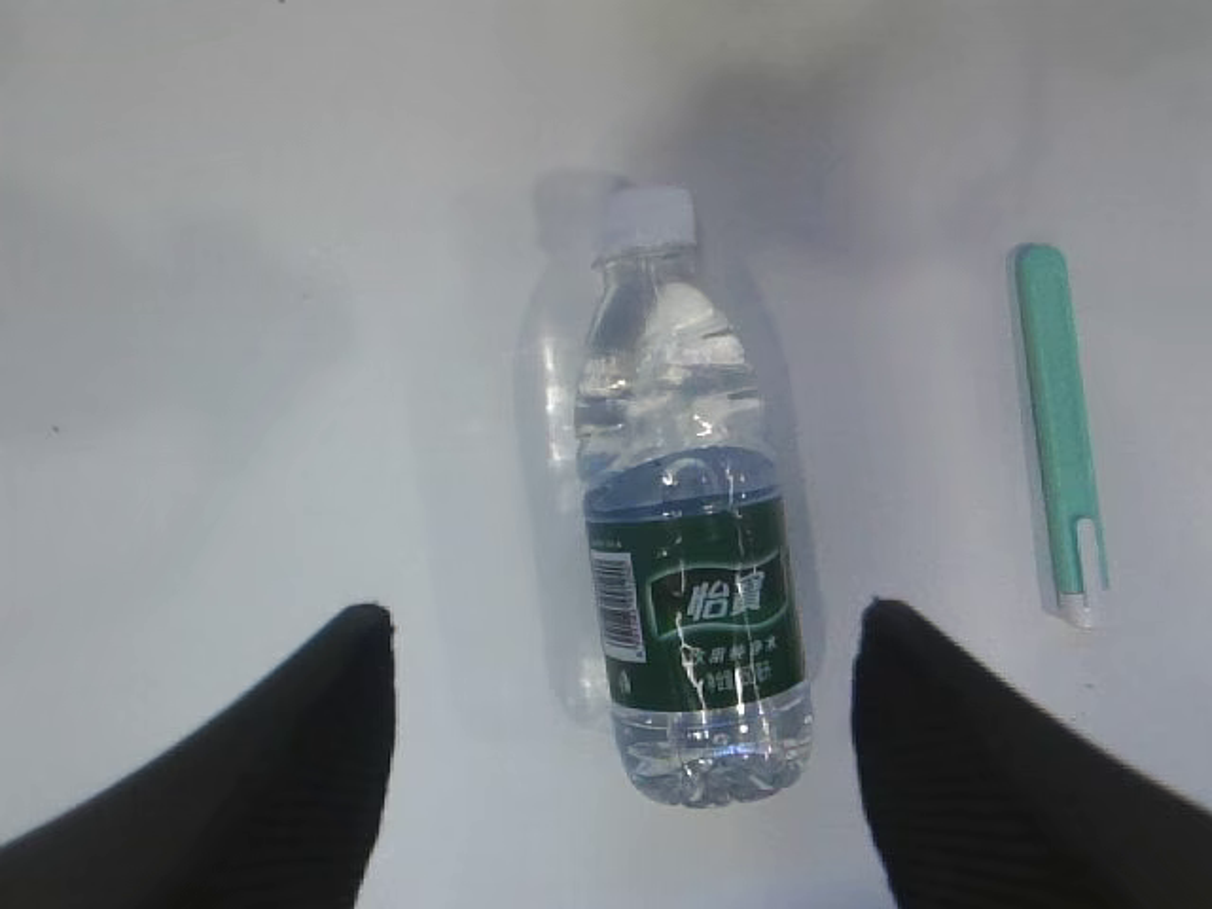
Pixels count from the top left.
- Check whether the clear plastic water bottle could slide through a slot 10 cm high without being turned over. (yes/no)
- yes
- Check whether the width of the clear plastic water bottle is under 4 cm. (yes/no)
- no
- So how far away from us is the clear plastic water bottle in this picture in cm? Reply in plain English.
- It's roughly 25.6 cm from the lens.
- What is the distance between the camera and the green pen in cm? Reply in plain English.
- 31.6 cm from the camera.
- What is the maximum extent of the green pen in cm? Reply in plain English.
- close to 13.1 cm
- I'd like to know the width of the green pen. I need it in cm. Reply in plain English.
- About 1.7 cm across.
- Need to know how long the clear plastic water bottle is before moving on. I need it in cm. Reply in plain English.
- Approximately 17.9 cm.
